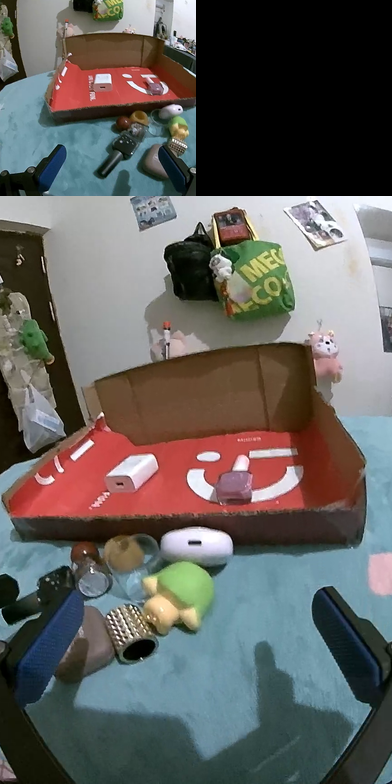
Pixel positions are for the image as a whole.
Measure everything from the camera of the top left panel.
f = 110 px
Need to know the nearer one: the grey-pink case at pixel (154, 164) or the white charger at pixel (102, 82). Return JSON. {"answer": "grey-pink case"}
What distance is the brown ball at pixel (123, 123) from the camera at? Report lengths in metres. No need to be exact. Return JSON. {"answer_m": 0.18}
Ignore everything else; how wide is the white charger at pixel (102, 82)? Report lengths in metres. No need to be exact. Return JSON. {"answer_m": 0.04}
What's the distance to the studded silver cylinder at pixel (177, 147) from the camera position? Report lengths in metres. No need to be exact. Return JSON. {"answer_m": 0.15}
